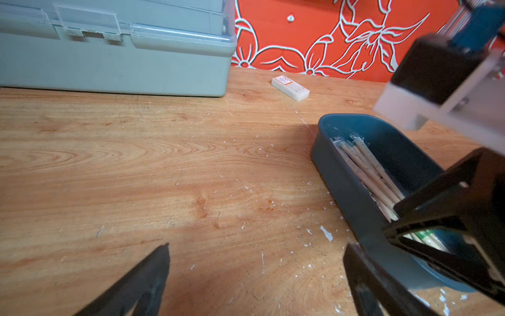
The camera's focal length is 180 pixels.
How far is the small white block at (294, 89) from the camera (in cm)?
46.6
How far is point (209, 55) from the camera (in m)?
0.315
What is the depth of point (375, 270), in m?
0.072
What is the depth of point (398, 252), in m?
0.183
